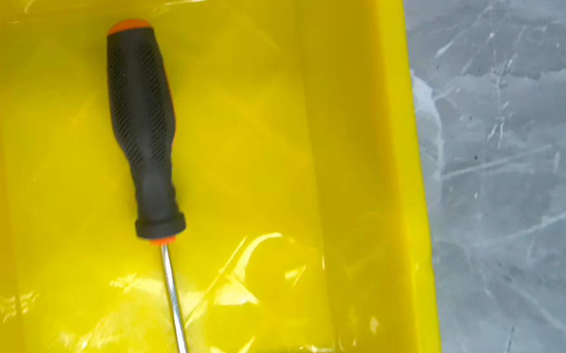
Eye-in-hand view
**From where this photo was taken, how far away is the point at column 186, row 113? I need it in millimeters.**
approx. 222 millimeters

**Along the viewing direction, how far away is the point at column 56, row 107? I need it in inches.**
approx. 7.7 inches

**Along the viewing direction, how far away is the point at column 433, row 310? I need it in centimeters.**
approx. 19.3 centimeters

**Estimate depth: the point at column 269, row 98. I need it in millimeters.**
approx. 238 millimeters

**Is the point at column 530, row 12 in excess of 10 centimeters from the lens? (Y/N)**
Y

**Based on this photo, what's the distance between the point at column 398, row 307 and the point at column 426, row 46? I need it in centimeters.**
approx. 14.0 centimeters

